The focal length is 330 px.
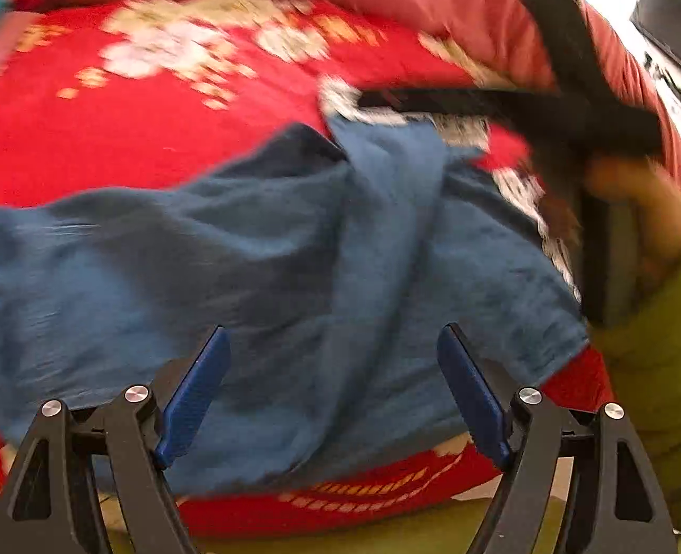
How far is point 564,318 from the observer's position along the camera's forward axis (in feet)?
0.737

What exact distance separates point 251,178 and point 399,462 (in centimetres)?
19.6

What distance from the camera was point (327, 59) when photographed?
0.353m

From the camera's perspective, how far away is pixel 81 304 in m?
0.120

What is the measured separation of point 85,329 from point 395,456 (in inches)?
6.49

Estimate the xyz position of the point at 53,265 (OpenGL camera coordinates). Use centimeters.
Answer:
(-15.1, 0.2, -12.1)

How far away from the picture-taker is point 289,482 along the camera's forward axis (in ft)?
0.430

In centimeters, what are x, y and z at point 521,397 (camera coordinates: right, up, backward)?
(4.7, -3.2, -7.2)

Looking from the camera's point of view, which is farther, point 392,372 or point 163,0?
point 163,0

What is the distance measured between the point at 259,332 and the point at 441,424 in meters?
0.110

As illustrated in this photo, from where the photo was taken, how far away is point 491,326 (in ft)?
0.643

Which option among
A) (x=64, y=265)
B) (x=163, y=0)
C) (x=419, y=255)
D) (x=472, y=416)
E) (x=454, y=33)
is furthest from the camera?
(x=454, y=33)

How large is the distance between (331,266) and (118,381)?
0.418 ft

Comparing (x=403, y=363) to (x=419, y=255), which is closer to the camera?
(x=403, y=363)

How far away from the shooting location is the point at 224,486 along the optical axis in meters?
0.117

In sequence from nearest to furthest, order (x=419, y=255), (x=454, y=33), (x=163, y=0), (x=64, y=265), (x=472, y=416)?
(x=472, y=416) < (x=64, y=265) < (x=419, y=255) < (x=163, y=0) < (x=454, y=33)

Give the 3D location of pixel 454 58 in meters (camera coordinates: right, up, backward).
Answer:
(0.222, 0.406, -0.486)

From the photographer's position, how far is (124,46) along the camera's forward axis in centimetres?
26.9

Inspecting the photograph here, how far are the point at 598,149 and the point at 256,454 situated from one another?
200 millimetres

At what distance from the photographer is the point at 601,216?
123 mm

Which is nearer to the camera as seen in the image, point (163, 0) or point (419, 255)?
point (419, 255)

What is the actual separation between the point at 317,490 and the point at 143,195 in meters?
0.192

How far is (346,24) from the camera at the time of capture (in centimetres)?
42.9
